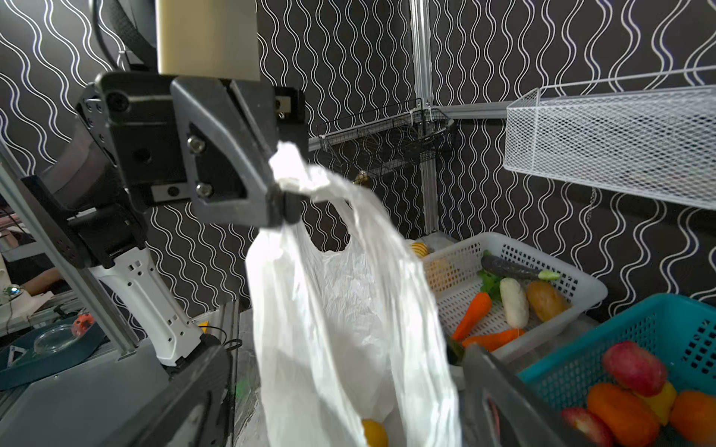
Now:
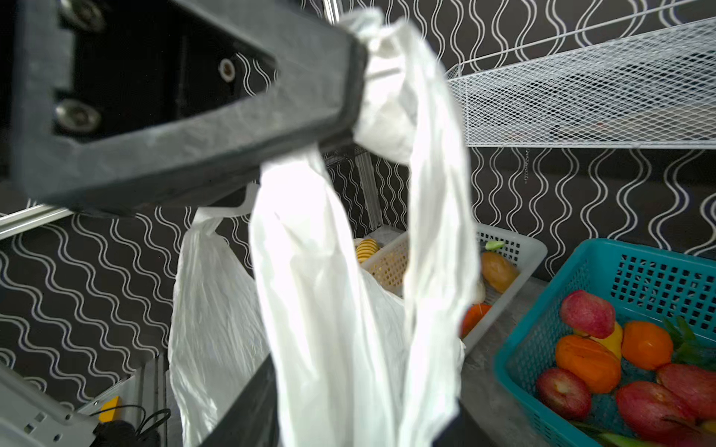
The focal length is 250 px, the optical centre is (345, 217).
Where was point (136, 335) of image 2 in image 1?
[223, 280]
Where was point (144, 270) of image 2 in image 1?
[235, 233]
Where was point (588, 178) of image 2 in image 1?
[676, 227]
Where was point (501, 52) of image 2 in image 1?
[590, 81]
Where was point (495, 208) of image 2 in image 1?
[559, 238]
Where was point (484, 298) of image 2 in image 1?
[525, 325]
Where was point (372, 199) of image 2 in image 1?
[431, 204]
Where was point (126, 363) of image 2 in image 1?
[214, 299]
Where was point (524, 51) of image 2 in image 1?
[618, 82]
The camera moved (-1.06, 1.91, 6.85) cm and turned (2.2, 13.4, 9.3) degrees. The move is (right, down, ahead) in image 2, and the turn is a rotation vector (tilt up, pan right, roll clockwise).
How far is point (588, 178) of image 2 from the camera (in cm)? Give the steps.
Match in image 1: (676, 227)
Lens distortion: small
Corrected for the turn = (676, 227) rotated by (-2.2, -13.4, -9.3) degrees = (550, 196)
Disparity in x = 550 − 588 = -38 px
Pixels from centre = 550 − 345 = 205 px
Depth = (focal length × move right − pixels from centre × move ahead) ÷ disparity = (250 × (-1.06) − 205 × 6.85) ÷ (-38) = (-265 − 1404.25) ÷ (-38) = -1669.25 ÷ (-38) = 43.9 cm
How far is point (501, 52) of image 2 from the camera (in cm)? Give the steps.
Match in image 1: (590, 81)
Lens distortion: small, but non-square pixels can throw off triangulation
Depth ≈ 45.3 cm
